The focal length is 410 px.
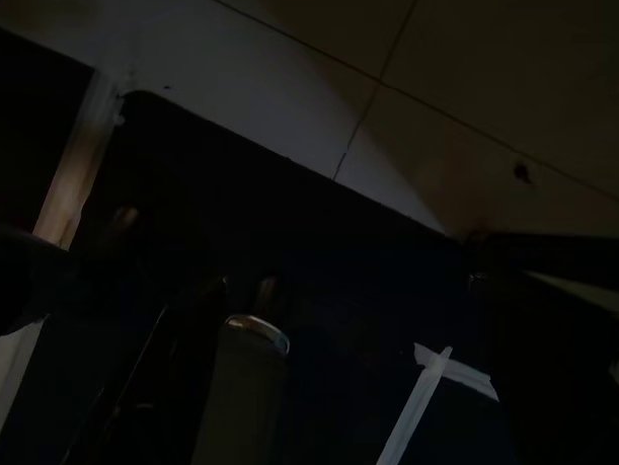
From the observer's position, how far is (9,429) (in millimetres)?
661

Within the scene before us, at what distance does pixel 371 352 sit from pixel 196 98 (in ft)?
1.618

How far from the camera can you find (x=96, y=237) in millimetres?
639

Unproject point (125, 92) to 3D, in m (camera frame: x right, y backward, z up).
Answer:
(-0.282, -0.626, 0.215)

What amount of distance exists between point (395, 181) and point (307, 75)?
8.65 inches

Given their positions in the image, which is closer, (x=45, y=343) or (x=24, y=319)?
(x=24, y=319)

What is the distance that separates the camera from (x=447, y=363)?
68.3 cm

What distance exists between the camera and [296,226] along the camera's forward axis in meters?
0.654

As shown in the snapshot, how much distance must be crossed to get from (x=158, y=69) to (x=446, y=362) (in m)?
0.661

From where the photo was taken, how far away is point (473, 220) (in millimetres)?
670

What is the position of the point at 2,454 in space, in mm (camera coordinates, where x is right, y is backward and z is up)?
(-487, -662, -352)

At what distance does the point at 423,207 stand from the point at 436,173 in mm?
58

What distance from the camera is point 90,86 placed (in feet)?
2.048

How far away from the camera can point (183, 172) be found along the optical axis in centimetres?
63.8

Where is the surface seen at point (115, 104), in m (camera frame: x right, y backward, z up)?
(-0.296, -0.627, 0.197)

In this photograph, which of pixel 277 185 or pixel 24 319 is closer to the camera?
pixel 24 319

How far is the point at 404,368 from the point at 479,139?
1.312ft

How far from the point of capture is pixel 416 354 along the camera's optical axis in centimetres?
68.0

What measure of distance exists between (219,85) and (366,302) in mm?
416

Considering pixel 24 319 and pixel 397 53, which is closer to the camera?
pixel 24 319

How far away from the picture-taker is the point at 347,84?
0.647 m
